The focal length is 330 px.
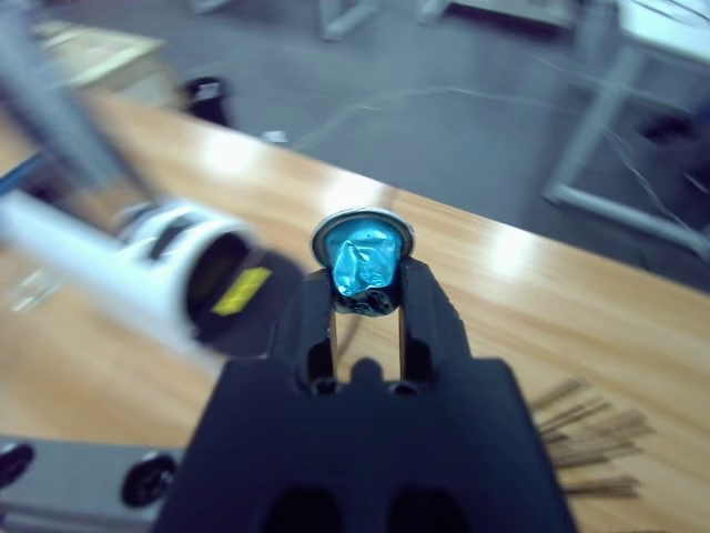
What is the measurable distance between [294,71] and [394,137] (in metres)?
1.067

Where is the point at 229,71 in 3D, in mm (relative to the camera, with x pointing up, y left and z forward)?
(1559, 1003, 2422)

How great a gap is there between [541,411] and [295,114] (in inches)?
87.29

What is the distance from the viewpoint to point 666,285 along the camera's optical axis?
0.479 metres

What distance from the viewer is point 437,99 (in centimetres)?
220.6

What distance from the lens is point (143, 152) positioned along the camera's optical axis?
2.098 ft

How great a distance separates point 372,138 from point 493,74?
117.9cm

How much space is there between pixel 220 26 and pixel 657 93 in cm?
349.6

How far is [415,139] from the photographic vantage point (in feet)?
6.446

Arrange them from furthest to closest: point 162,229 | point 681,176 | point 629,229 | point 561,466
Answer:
point 681,176 → point 629,229 → point 561,466 → point 162,229

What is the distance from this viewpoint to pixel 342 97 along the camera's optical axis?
2.228m

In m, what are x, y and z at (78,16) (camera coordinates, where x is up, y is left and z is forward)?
(2.692, 2.895, 3.141)

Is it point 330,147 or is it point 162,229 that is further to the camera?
point 330,147

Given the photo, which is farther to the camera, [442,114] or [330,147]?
[442,114]

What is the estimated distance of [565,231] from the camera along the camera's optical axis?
5.169ft

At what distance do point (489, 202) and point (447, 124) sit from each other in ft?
2.261

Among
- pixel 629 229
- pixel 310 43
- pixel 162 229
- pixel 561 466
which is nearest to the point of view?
pixel 162 229

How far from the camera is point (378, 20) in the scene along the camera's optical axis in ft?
9.574

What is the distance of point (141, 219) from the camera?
0.240 metres

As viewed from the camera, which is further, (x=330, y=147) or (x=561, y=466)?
(x=330, y=147)

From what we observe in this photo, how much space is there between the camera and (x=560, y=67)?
2.470m

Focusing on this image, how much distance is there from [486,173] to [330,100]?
1163 mm

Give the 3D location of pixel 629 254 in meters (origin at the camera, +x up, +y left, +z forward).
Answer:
(0.127, -1.214, 1.499)
